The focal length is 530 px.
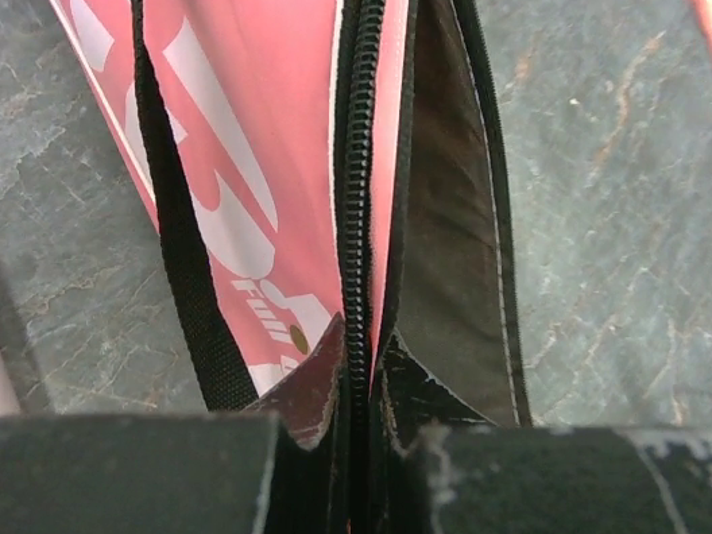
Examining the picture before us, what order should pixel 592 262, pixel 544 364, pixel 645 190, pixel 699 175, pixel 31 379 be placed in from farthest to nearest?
1. pixel 699 175
2. pixel 645 190
3. pixel 592 262
4. pixel 544 364
5. pixel 31 379

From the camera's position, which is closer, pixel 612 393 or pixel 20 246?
pixel 20 246

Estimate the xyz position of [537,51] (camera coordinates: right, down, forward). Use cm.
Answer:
(14.4, -17.1, 41.2)

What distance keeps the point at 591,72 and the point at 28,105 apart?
0.41 meters

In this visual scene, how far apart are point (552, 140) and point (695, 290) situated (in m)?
0.20

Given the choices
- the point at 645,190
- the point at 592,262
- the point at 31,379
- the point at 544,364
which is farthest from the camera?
the point at 645,190

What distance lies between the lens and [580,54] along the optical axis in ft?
1.42

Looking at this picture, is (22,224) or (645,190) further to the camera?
(645,190)

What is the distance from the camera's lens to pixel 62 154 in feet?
0.89

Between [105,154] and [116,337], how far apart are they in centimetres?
9.7

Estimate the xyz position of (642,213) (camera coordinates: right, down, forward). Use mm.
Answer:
(248, -46, 447)

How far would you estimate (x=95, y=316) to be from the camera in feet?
0.90

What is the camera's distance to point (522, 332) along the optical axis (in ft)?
1.26

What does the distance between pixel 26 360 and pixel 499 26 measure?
1.252 ft

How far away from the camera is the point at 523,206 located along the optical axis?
39.4 centimetres

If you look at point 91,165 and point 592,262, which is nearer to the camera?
point 91,165

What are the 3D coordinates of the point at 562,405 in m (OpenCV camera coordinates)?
(0.156, 0.104, 0.395)

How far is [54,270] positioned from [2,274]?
0.02 metres

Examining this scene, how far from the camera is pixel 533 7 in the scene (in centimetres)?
41.4

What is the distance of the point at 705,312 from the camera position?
0.47 m

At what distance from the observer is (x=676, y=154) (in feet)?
1.55

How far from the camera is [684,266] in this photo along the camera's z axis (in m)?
0.47

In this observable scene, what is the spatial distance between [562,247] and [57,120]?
13.69 inches
